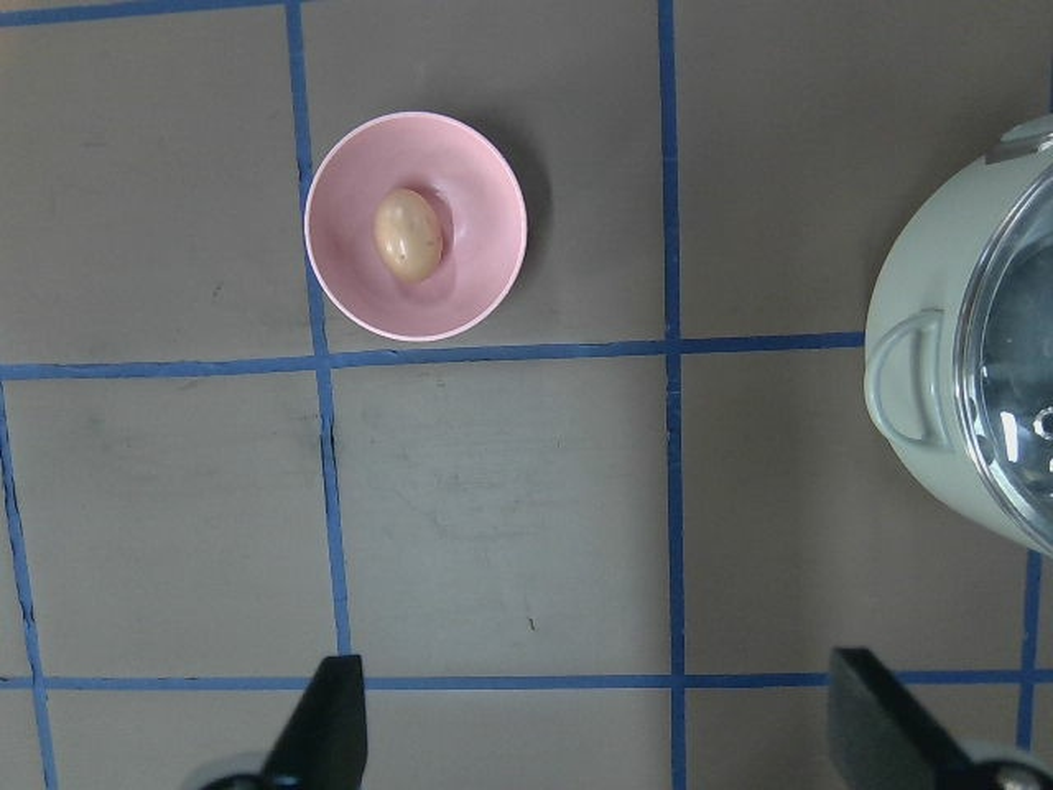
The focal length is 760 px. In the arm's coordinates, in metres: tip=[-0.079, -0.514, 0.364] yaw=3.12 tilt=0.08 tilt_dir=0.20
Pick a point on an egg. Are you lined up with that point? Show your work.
Egg: at (408, 231)
Spot straight below the gripper: (590, 417)
Offset right in the image ≈ -0.113 m
Offset up in the image ≈ 0.123 m
Image right, in the arm's axes = (cos(yaw), sin(yaw)) = (cos(3.12), sin(3.12)) = (-1.000, 0.022)
Image up, in the arm's axes = (-sin(yaw), cos(yaw)) = (-0.022, -1.000)
Move = offset right * image right + offset up * image up = -0.113 * (-1.000, 0.022) + 0.123 * (-0.022, -1.000) = (0.110, -0.125) m
New position = tip + move = (-0.079, -0.514) + (0.110, -0.125) = (0.031, -0.639) m
Distance to move = sqrt(0.110^2 + (-0.125)^2) = 0.167 m
Lined up (within 0.02 m)? 0.167 >= 0.02, so no
